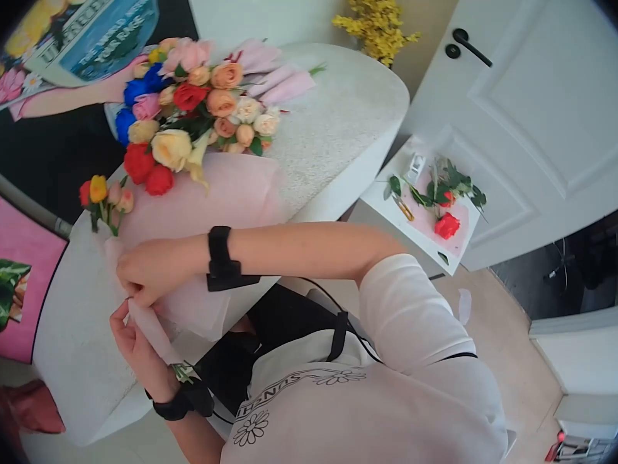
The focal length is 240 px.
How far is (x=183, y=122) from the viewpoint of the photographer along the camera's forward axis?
0.899 feet

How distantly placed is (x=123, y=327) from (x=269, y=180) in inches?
11.84

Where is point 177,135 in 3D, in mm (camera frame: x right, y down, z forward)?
(-178, -130, 266)

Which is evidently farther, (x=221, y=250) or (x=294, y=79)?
(x=294, y=79)

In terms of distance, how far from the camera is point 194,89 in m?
0.256

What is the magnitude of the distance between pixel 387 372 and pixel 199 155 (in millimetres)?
367

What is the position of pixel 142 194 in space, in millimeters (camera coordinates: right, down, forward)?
(-295, -67, 340)

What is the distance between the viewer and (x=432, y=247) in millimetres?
680

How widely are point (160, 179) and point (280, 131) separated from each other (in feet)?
0.752

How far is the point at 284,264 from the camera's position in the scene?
0.248 metres

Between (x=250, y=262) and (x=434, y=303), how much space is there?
19.1 cm

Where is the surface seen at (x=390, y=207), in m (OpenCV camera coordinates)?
(0.258, -0.078, 0.718)

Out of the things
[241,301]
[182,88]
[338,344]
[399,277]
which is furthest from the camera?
[241,301]

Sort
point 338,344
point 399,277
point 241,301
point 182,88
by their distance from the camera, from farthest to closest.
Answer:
point 241,301 → point 338,344 → point 182,88 → point 399,277

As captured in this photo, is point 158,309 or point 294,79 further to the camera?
point 294,79

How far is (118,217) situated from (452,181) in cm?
96.4

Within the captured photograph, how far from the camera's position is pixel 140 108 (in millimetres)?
285

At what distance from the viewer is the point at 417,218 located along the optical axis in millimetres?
706

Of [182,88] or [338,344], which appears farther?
[338,344]

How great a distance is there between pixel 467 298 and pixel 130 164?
1.592m

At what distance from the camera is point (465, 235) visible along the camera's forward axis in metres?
0.692

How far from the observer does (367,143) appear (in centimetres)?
40.3

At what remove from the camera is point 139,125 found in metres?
0.293
